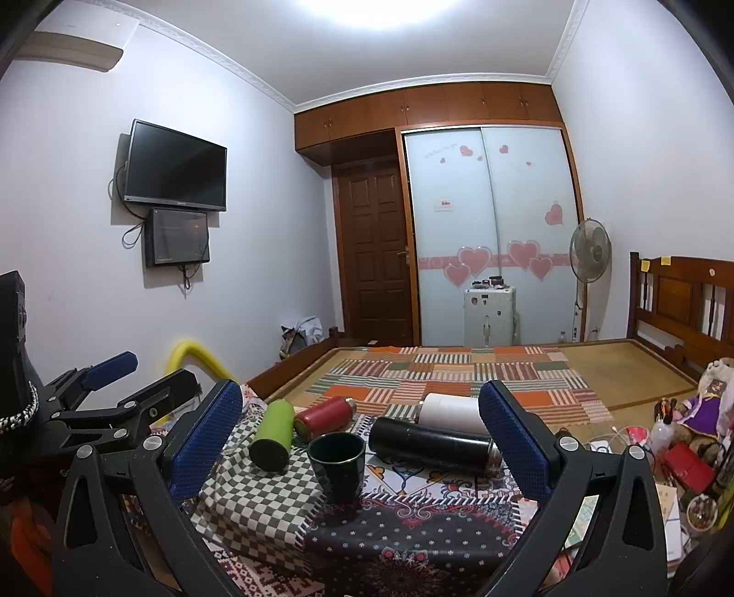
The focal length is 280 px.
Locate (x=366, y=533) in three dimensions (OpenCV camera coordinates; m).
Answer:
(0.010, 0.270, 0.255)

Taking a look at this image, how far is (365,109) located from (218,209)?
1.654 metres

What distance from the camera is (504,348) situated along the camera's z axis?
4.566 feet

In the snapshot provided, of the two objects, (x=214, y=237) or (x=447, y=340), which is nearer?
(x=214, y=237)

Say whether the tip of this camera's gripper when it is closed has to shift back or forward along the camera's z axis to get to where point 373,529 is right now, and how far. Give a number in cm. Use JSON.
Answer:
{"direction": "forward", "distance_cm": 13.2}

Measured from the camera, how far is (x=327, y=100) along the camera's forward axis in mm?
2211

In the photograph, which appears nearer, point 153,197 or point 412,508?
point 412,508

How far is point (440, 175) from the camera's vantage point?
2.129m

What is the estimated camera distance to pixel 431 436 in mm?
370

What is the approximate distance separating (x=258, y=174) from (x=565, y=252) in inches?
100.01

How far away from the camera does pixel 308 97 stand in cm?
217.5

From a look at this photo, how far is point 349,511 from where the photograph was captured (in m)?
0.298

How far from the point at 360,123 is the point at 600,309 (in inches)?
100.53

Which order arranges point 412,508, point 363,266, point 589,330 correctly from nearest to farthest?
point 412,508 → point 589,330 → point 363,266

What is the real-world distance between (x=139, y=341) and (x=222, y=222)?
91.6 cm

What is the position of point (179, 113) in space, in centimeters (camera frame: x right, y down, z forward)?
(-105.1, -111.8, 112.6)

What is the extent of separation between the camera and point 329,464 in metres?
0.288

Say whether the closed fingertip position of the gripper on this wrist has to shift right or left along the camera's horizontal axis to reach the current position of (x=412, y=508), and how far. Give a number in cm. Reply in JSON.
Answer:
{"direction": "right", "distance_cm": 6.8}

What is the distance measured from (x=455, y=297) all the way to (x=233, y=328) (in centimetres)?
171.2

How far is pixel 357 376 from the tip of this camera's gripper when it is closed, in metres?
1.171

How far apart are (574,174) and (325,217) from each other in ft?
8.523

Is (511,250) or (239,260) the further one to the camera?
(511,250)

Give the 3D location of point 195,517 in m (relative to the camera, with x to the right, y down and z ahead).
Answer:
(-0.250, 0.327, 0.288)

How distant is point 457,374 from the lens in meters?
1.145

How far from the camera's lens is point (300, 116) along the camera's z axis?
92.75 inches

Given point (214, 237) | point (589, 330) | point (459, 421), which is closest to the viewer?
point (459, 421)

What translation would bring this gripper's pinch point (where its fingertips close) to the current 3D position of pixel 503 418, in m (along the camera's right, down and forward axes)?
(0.058, 0.010, -0.031)
